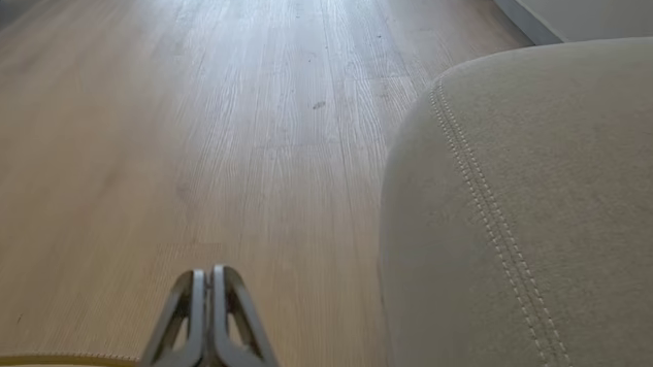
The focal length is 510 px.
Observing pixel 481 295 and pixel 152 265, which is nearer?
pixel 481 295

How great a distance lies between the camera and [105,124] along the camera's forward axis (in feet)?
3.677

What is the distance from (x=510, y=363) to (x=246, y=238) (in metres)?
0.552

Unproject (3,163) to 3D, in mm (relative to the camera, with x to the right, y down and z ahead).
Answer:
(-698, -47, 1002)

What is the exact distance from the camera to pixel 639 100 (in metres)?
0.373

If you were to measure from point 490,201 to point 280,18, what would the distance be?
1.368 m

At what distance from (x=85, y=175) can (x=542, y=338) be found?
2.942 ft

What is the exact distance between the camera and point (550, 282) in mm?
290

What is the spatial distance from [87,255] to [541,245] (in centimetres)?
67.9

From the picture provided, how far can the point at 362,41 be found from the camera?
4.596 feet

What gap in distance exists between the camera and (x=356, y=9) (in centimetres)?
160.4

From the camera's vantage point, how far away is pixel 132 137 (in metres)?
1.065

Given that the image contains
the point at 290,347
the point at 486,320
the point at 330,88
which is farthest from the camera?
the point at 330,88

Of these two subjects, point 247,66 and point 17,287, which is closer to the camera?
point 17,287

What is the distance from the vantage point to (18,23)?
184.1 centimetres

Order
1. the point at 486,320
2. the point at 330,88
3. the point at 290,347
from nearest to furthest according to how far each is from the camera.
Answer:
the point at 486,320, the point at 290,347, the point at 330,88

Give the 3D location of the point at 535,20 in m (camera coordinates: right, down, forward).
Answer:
(0.415, -0.332, 1.168)

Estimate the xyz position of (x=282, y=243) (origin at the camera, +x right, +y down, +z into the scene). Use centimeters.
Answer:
(-6.8, 9.3, 79.6)

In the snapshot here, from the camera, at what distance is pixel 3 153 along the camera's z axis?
3.409 feet

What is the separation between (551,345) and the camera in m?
0.270

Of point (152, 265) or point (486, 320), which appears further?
point (152, 265)

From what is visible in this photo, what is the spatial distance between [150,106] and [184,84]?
0.436ft

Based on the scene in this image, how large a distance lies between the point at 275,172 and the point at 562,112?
2.007ft
